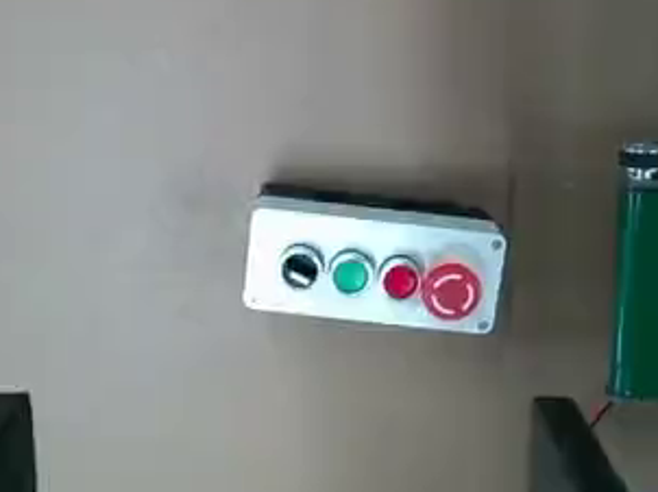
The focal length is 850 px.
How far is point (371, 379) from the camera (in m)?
0.650
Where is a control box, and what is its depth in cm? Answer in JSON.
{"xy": [336, 255], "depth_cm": 55.8}
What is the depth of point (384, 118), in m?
0.613
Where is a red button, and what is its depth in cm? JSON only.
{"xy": [452, 288], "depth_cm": 54.7}
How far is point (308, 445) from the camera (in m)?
0.659
